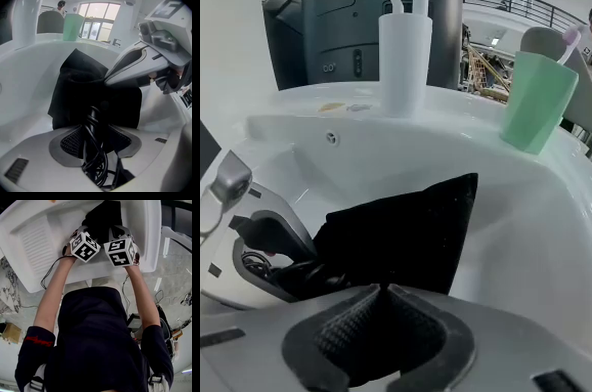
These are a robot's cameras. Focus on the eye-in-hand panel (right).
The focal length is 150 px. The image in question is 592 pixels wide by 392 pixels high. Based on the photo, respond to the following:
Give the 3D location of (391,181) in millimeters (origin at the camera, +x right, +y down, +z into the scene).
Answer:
(-7, -20, 211)

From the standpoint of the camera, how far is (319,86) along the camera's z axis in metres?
0.255

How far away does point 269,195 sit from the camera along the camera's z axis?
12.1 cm

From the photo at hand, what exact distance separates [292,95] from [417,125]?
32.8cm

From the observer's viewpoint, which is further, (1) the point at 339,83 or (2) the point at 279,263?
(1) the point at 339,83

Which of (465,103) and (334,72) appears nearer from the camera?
(465,103)

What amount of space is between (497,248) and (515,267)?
0.137ft

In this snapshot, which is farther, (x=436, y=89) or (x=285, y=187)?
(x=285, y=187)

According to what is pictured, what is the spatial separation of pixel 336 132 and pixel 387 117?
7.9 cm

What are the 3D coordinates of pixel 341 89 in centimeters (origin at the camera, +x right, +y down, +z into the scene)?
(-9.5, -19.6, 24.1)

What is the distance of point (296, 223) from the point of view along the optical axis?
0.468 ft

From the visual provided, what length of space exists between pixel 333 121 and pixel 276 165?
5.18 inches

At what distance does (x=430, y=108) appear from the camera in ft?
0.658

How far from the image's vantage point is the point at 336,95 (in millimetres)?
247

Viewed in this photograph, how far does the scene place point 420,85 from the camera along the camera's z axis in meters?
0.153

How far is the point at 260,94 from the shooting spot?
301mm

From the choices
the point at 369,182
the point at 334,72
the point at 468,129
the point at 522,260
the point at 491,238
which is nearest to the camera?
the point at 522,260

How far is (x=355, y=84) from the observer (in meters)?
0.234

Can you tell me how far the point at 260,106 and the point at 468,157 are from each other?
50.6cm

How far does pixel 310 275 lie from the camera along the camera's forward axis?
4.98 inches

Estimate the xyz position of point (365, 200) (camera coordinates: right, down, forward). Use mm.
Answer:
(-51, 7, 250)

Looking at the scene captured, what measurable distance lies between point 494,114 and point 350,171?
22.3 centimetres

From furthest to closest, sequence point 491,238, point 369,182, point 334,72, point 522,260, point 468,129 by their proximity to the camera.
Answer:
point 334,72, point 369,182, point 491,238, point 468,129, point 522,260
